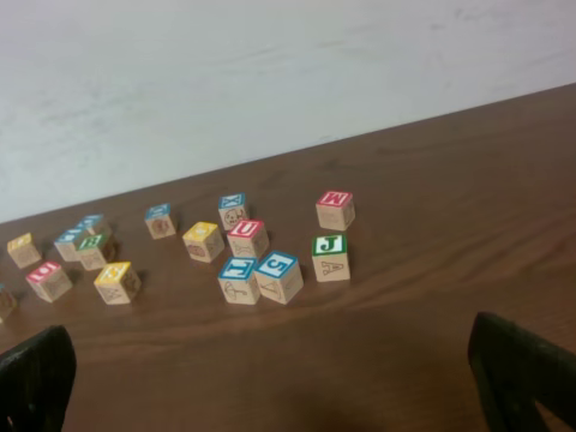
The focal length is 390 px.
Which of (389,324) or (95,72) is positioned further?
(95,72)

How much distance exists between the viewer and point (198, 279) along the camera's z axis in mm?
398

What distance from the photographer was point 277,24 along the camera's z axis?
0.530 metres

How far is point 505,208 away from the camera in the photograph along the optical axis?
1.298 feet

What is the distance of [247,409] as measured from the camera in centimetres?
26.7

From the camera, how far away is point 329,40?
548 millimetres

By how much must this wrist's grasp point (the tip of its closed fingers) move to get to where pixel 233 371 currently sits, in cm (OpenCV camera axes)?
(-3.6, 8.5, 20.1)

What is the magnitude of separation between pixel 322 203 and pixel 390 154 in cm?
18.2

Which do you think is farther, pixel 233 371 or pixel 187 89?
pixel 187 89

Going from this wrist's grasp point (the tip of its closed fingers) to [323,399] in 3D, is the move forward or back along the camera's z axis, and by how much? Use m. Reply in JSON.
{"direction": "forward", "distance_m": 0.168}

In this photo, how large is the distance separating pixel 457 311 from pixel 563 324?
6.5 cm

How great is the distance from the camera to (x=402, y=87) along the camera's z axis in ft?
1.948

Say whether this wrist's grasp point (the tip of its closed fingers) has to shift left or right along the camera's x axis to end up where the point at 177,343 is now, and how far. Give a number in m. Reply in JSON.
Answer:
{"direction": "left", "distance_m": 0.089}

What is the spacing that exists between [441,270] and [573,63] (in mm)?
485

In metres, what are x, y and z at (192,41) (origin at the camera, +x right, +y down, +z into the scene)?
(-0.132, -0.241, 0.526)

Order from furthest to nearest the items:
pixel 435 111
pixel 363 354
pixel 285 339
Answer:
1. pixel 435 111
2. pixel 285 339
3. pixel 363 354

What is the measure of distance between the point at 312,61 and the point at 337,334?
0.403m

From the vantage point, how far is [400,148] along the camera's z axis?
0.555 metres

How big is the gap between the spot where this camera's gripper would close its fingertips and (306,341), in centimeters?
22.1

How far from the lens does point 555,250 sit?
0.336 meters

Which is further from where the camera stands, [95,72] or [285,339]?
[95,72]

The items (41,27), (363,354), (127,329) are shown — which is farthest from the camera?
(41,27)

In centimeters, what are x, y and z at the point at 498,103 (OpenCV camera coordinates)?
(32.3, -17.3, 61.6)

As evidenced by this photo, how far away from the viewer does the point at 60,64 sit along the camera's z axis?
0.517m

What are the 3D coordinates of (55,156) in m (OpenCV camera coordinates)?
(-0.361, -0.092, 0.579)

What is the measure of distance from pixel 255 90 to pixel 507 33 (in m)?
0.371

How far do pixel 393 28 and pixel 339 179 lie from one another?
23.2 centimetres
